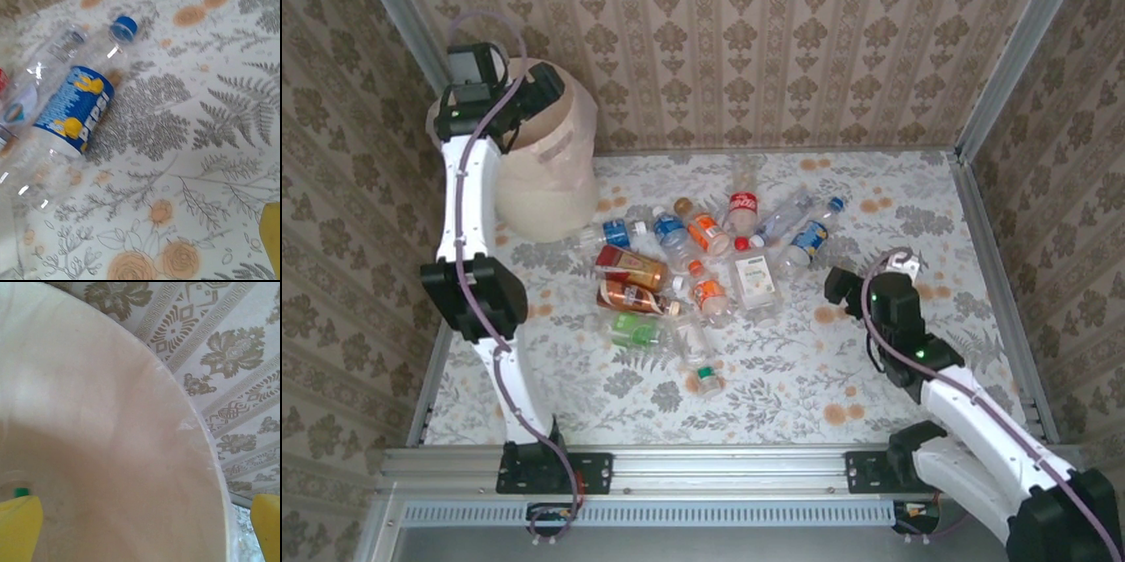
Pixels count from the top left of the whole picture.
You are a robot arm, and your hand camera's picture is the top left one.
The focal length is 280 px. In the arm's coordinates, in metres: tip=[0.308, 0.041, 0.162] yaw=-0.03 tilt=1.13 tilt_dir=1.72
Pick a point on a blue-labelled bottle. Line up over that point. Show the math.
Blue-labelled bottle: at (74, 107)
Spot straight below the gripper: (190, 274)
Error right in the image ≈ -0.077 m
Error up in the image ≈ 0.135 m
Image right, in the arm's axes = (cos(yaw), sin(yaw)) = (cos(-0.03), sin(-0.03)) = (1.000, -0.030)
Image up, in the arm's axes = (-sin(yaw), cos(yaw)) = (0.030, 1.000)
Move = error right × image right + error up × image up = -0.077 × (1.000, -0.030) + 0.135 × (0.030, 1.000) = (-0.073, 0.137) m
Goal = tip + move = (0.308, 0.041) + (-0.073, 0.137) = (0.235, 0.178) m
Length of the move = √((-0.073)² + 0.137²) = 0.155 m
Lined up before moving (within 0.02 m)? 0.155 ≥ 0.02, so no
